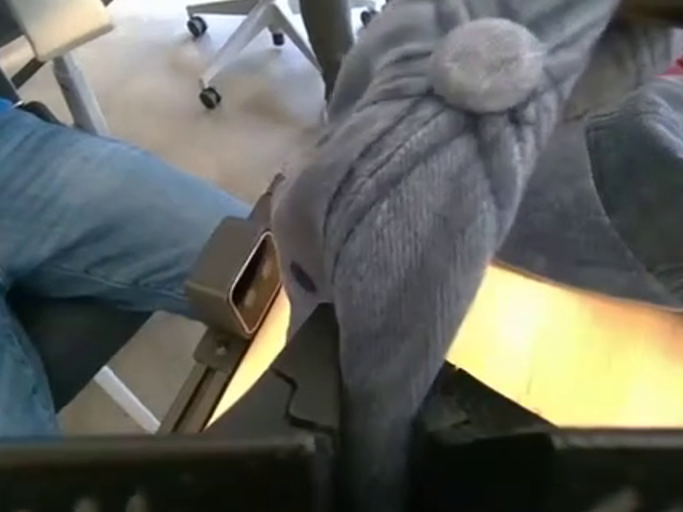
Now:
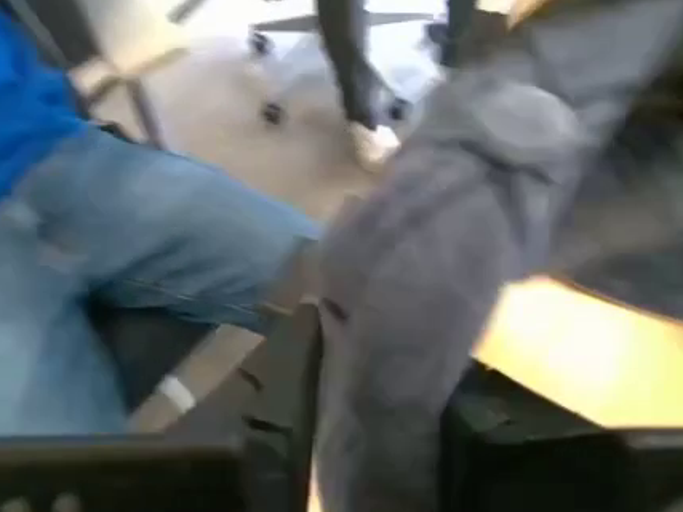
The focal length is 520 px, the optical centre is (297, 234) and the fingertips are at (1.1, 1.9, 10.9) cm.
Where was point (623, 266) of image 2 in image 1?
[541, 242]
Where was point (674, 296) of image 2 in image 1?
[582, 269]
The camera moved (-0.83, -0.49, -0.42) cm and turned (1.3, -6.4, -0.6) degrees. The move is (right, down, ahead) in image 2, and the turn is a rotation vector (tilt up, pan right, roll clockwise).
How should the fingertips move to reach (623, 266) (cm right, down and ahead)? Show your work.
In image 1: (541, 242)
Lens distortion: small, but there's too little parallax to triangulate reliably
Depth ~ 26.1 cm
Right of the camera = (x - centre x) * depth / focal length = (623 - 297) * 26.1 / 520 = 16.4 cm
Down from the camera = (y - centre y) * depth / focal length = (266 - 234) * 26.1 / 520 = 1.6 cm
Offset = (right, down, depth) - fingertips = (16.4, 1.6, 26.1) - (1.1, 1.9, 10.9) = (15.3, -0.3, 15.2) cm
If I closed now, would that point be between the fingertips? no
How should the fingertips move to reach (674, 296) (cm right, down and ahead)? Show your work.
In image 1: (582, 269)
Lens distortion: small, but there's too little parallax to triangulate reliably
Depth ~ 25.3 cm
Right of the camera ~ 18.6 cm
Down from the camera ~ 3.1 cm
Offset = (right, down, depth) - fingertips = (18.6, 3.1, 25.3) - (1.1, 1.9, 10.9) = (17.5, 1.2, 14.4) cm
If I closed now, would that point be between the fingertips? no
